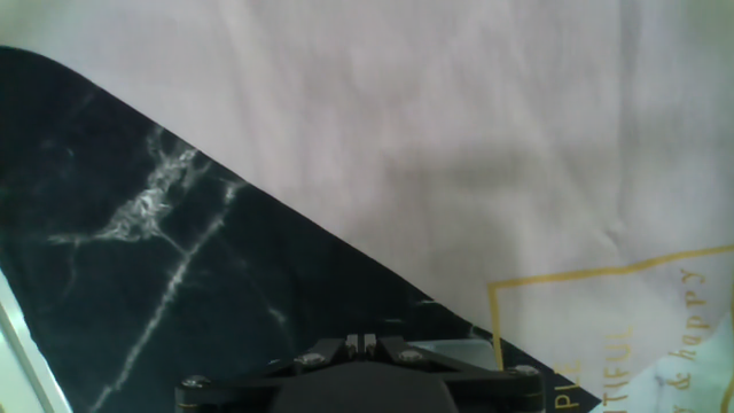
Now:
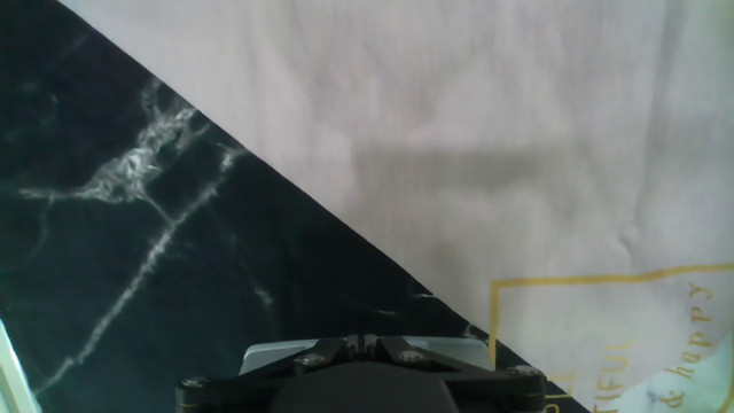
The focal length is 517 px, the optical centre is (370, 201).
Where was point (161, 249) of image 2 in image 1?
[179, 279]
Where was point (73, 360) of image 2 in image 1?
[111, 388]
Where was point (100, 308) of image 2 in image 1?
[129, 337]
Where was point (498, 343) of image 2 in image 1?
[502, 341]
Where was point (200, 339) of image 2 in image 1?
[222, 358]
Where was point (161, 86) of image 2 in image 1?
[163, 132]
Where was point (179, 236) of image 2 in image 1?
[194, 266]
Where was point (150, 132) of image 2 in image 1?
[158, 174]
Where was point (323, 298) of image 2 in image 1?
[332, 312]
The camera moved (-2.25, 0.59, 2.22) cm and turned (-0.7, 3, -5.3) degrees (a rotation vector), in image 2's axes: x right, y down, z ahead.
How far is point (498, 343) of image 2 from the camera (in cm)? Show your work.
Match in image 1: (502, 341)
Lens distortion: small
Without the rotation = (502, 341) rotated by (0.7, -3, 5.3) degrees = (460, 343)
Disparity in x = 460 − 498 = -38 px
Pixels from centre = 460 − 370 = 90 px
Depth = (focal length × move right − pixels from centre × move ahead) ÷ disparity = (517 × (-2.25) − 90 × 2.22) ÷ (-38) = (-1163.25 − 199.8) ÷ (-38) = -1363.05 ÷ (-38) = 35.9 cm
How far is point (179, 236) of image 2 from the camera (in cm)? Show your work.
Match in image 1: (194, 266)
Lens distortion: small
Without the rotation = (194, 266) rotated by (0.7, -3, 5.3) degrees = (158, 243)
Disparity in x = 158 − 179 = -21 px
Pixels from centre = 158 − 370 = -212 px
Depth = (focal length × move right − pixels from centre × move ahead) ÷ disparity = (517 × (-2.25) − (-212) × 2.22) ÷ (-21) = (-1163.25 − (-470.64)) ÷ (-21) = -692.61 ÷ (-21) = 33.0 cm
